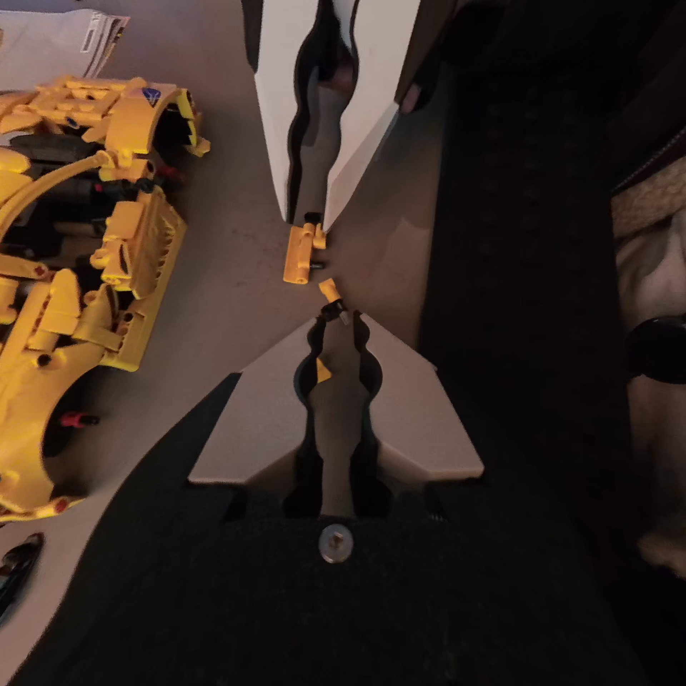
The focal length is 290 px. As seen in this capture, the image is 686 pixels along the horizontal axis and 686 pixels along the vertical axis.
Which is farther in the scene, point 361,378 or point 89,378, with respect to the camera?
point 89,378

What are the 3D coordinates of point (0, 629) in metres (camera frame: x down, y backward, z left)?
(0.132, -0.133, 0.158)

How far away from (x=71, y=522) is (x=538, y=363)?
0.807ft

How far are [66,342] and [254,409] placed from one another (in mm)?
119

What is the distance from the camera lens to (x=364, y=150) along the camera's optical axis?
0.447 feet

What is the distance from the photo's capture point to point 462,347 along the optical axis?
145mm

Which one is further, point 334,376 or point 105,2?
point 105,2

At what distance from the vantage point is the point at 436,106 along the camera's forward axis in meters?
0.22

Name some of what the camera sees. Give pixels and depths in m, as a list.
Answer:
- yellow-tipped black pin [331, 298]: 0.171 m

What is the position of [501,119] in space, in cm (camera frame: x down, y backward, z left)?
(-14.5, -18.7, -10.3)

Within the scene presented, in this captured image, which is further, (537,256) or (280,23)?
(537,256)

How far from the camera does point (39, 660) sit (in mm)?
41

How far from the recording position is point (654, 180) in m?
0.17

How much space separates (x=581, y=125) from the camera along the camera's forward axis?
182 millimetres

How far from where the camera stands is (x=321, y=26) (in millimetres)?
127

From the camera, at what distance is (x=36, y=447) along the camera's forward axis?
0.387ft

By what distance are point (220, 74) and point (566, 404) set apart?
1.116 ft

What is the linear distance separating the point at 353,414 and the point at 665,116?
24.2 centimetres
